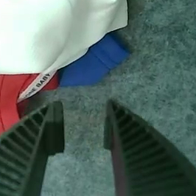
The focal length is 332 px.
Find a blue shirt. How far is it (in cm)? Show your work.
Position in the image: (94, 63)
Edges: (65, 86), (123, 42)
Size in pixels = sqrt((123 - 65)^2 + (86 - 42)^2) = 73 px
True size: about 5.2 cm
Distance from the camera = focal length * true size / size in pixels = 332 * 5.2 / 73 = 23.6 cm
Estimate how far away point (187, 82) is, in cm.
23.4
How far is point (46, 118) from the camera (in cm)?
12.1
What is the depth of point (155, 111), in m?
0.24
